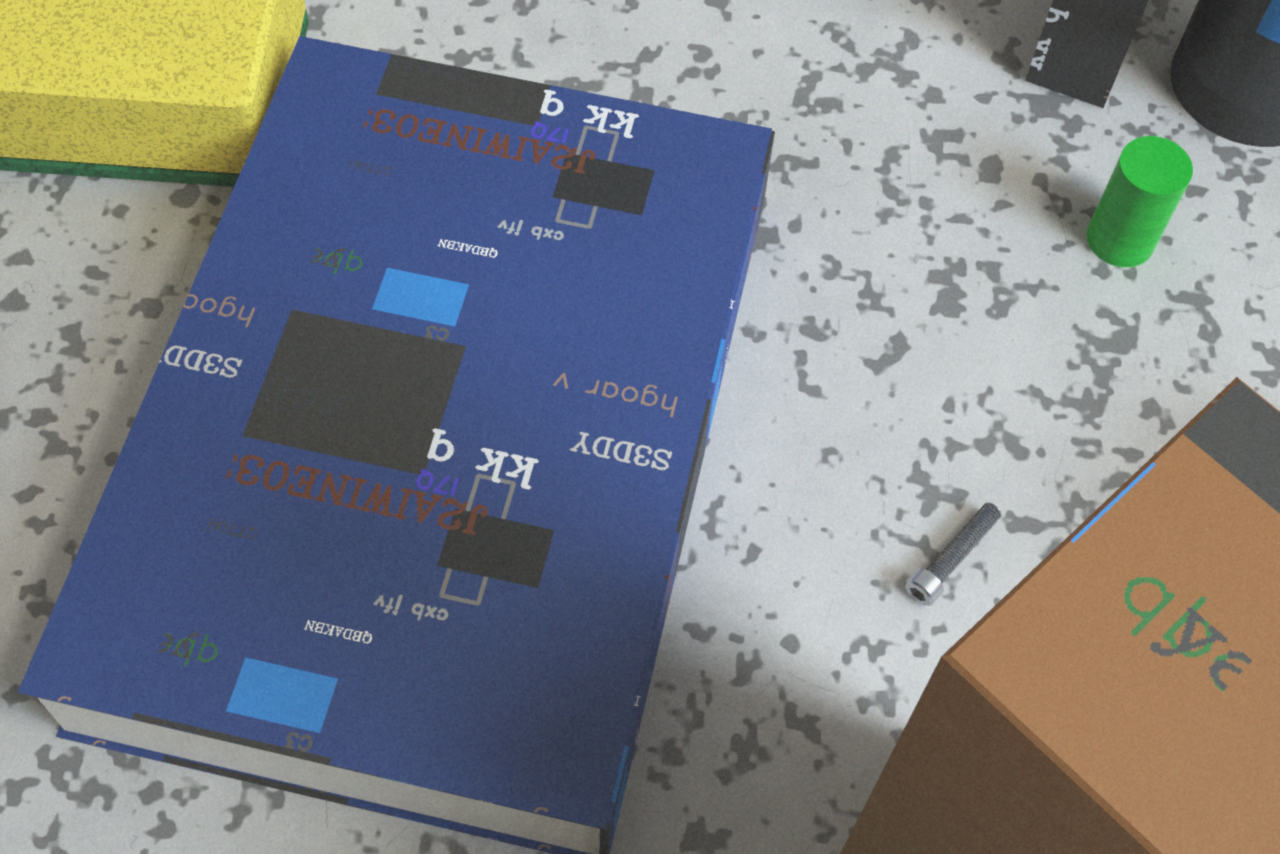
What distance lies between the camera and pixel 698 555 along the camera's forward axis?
1.487 feet

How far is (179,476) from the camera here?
1.388 feet

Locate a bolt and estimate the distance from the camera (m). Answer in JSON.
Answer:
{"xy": [951, 556], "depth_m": 0.447}

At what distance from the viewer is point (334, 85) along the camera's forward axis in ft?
1.59

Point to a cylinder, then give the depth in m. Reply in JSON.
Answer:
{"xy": [1139, 201], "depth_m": 0.476}

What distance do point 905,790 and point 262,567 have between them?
0.20 metres

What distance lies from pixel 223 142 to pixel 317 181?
0.129 ft

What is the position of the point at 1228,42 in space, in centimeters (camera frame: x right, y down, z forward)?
(17.6, -11.5, 50.1)

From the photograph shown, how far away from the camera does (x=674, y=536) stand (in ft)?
1.38

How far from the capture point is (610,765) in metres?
0.39

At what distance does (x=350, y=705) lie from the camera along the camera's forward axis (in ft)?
1.30

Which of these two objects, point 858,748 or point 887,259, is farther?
point 887,259

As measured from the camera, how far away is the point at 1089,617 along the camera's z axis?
23.4 cm

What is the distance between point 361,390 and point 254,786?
10.4 cm

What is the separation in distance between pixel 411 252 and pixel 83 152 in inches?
4.51

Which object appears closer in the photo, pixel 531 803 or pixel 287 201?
pixel 531 803

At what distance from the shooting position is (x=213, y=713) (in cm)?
39.3

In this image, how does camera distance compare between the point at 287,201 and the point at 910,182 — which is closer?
the point at 287,201

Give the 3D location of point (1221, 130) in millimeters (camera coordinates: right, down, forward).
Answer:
(183, -93, 526)
